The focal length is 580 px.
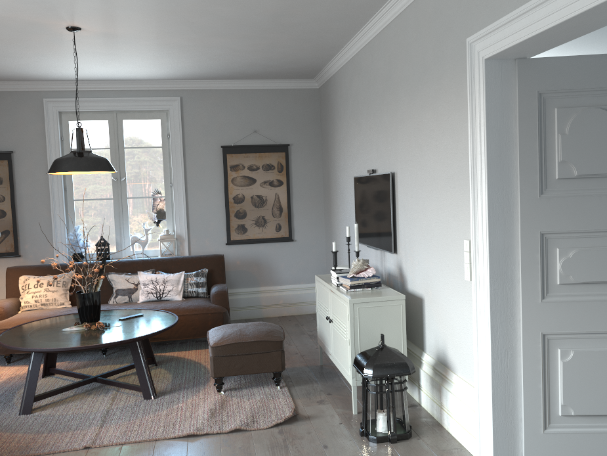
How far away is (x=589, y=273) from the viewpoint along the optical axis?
2863 millimetres

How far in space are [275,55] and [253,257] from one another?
7.87ft

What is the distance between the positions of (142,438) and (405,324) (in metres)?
1.78

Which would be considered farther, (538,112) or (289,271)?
(289,271)

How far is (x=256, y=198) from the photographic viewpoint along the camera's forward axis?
673 cm

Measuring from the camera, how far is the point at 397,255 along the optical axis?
14.2ft

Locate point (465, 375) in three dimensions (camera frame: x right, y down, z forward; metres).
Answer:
(0.91, 0.83, 3.27)

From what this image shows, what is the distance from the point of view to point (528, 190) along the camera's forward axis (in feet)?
9.44

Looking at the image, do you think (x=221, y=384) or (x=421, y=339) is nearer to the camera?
(x=421, y=339)

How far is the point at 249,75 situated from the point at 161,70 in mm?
948

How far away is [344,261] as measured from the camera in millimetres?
6006

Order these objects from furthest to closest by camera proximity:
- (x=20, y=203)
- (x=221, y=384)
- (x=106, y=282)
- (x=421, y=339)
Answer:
1. (x=20, y=203)
2. (x=106, y=282)
3. (x=221, y=384)
4. (x=421, y=339)

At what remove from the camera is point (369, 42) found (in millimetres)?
4747

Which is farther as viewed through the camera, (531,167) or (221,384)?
(221,384)

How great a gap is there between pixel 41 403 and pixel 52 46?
2848 mm

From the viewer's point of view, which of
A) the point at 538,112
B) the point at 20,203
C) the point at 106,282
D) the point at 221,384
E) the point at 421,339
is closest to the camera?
the point at 538,112

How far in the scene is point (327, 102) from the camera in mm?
6444

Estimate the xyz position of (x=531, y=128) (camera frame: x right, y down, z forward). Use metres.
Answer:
(1.13, -0.49, 2.86)

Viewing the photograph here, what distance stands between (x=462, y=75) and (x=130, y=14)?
2.39m

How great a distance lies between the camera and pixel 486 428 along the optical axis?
9.85 feet

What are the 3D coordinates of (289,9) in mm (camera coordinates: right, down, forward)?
(-97, -1538, 4103)

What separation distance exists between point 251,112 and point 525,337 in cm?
456

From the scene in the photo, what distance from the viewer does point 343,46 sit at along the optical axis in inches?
206
